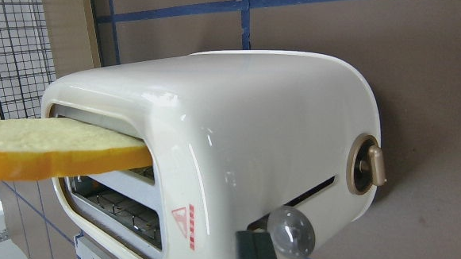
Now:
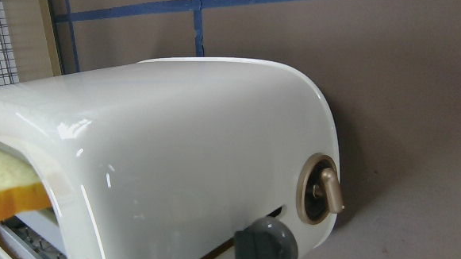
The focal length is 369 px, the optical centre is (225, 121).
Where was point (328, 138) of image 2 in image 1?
[373, 119]
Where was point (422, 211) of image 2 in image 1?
[456, 183]
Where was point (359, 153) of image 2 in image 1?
[399, 134]
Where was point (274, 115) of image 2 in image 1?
[331, 97]
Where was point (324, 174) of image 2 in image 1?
[371, 150]
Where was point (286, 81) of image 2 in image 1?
[337, 69]
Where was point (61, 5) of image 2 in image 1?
[105, 7]
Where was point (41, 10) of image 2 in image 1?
[85, 12]
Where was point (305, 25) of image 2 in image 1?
[349, 22]
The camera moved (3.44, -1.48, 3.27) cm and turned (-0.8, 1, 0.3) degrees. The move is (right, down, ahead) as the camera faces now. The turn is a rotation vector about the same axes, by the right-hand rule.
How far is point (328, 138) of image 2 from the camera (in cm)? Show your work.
Same point in image 1: (373, 119)
Lens distortion: small
Corrected for the turn = (373, 119) rotated by (0.8, -1, -0.3) degrees = (366, 113)
Disparity in x = 366 - 328 = 38 px
Pixels from centre = 366 - 225 = 141 px
Depth = (focal length * move right - pixels from centre * move ahead) / disparity = (369 * 3.44 - 141 * 3.27) / 38 = (1269.36 - 461.07) / 38 = 808.29 / 38 = 21.3 cm
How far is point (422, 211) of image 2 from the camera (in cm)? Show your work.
Same point in image 1: (456, 183)
Lens distortion: small
Corrected for the turn = (456, 183) rotated by (0.8, -1, -0.3) degrees = (447, 176)
Disparity in y = 176 - 211 = -35 px
Pixels from centre = 176 - 121 = 55 px
Depth = (focal length * move down - pixels from centre * move ahead) / disparity = (369 * (-1.48) - 55 * 3.27) / (-35) = (-546.12 - 179.85) / (-35) = -725.97 / (-35) = 20.7 cm
